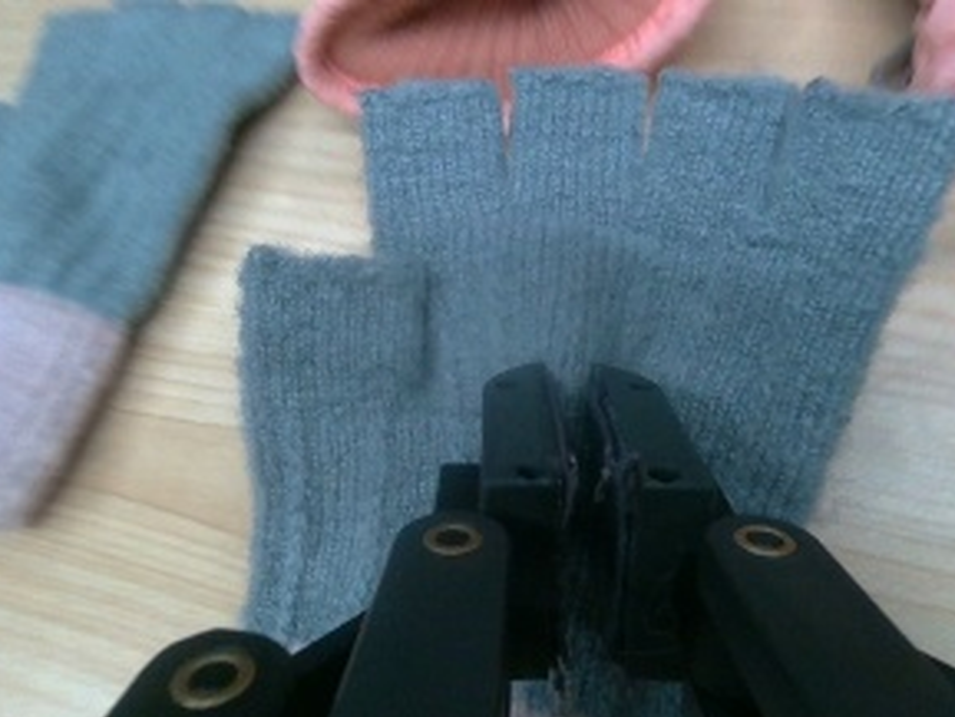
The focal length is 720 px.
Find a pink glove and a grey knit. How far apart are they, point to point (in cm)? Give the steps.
Pink glove: pixel (375, 41), depth ≈ 16.6 cm
Grey knit: pixel (692, 252), depth ≈ 10.1 cm
Offset across the image ≈ 8.4 cm
Depth offset = 16.6 − 10.1 = 6.5 cm
Straight-line distance = √(offset across the image² + depth offset²) = √(8.4² + 6.5²) = 10.6 cm
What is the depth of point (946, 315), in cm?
14.6
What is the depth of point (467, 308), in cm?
10.2
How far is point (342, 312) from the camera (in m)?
0.100
